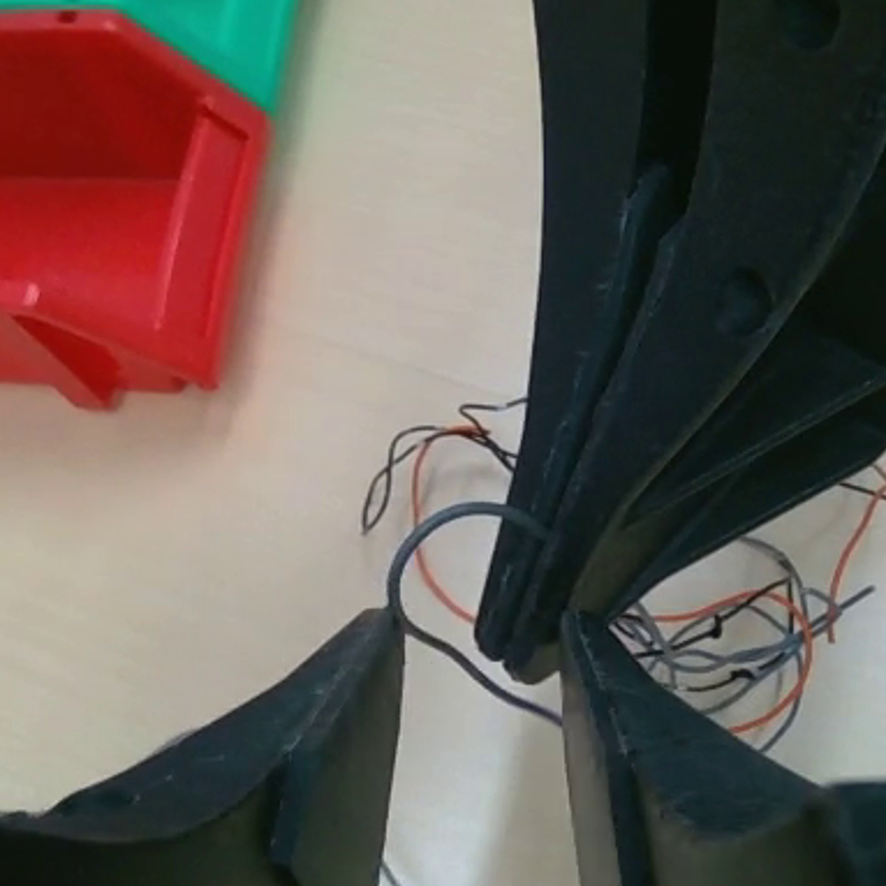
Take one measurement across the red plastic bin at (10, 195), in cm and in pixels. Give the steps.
True size: about 12.9 cm
Edges: (17, 15), (17, 382)
Apparent size = 382 - 15 = 367 px
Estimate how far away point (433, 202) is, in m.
0.374
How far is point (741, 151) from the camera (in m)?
0.099
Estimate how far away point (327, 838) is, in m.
0.096
